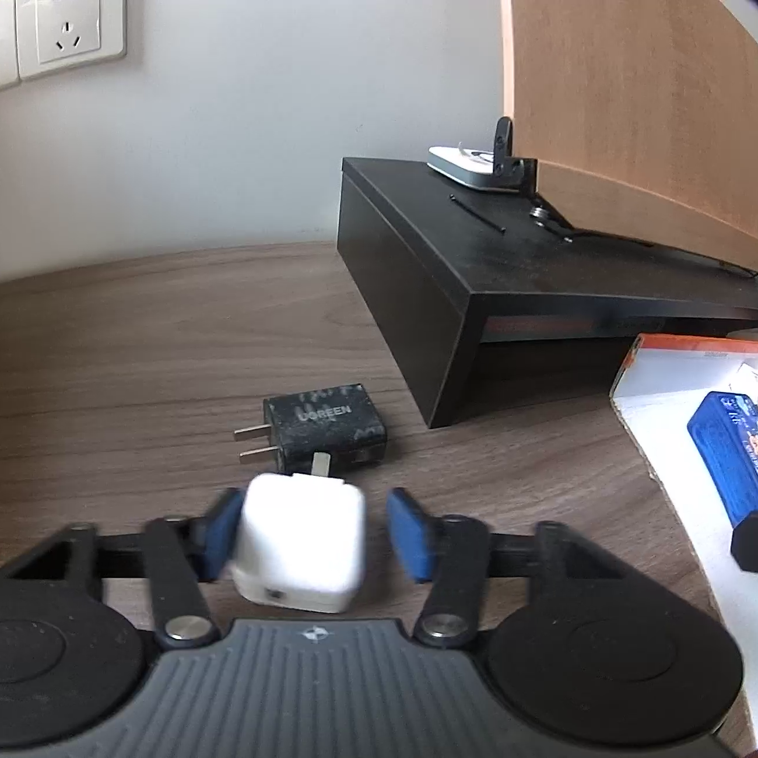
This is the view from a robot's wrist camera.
Suppose a person claims the white charger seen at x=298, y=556 is farther from the lens than the black plug adapter. Is that person right or wrong? Format: JSON
Answer: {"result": "wrong"}
Someone says the white charger is nearer to the camera than the black plug adapter. Are they right? Format: JSON
Answer: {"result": "yes"}
